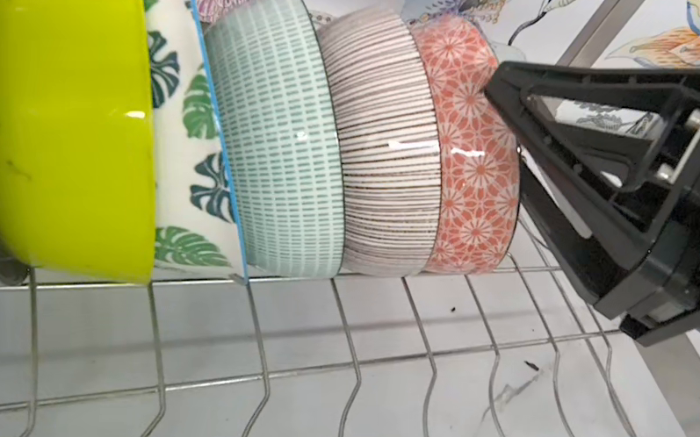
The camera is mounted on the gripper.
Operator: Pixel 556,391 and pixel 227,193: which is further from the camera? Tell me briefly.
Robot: I think pixel 556,391.
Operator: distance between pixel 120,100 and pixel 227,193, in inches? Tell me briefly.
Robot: Somewhere around 1.5 in.
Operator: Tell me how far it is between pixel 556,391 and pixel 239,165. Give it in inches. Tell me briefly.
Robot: I get 9.0 in.
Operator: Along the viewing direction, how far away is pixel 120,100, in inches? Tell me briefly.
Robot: 6.7 in or so.
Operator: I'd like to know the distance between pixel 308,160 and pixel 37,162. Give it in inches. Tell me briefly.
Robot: About 3.1 in, straight-line.
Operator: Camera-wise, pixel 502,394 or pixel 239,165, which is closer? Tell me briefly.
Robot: Looks like pixel 239,165.
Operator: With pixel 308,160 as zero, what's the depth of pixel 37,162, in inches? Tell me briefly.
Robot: Close to -1.1 in.
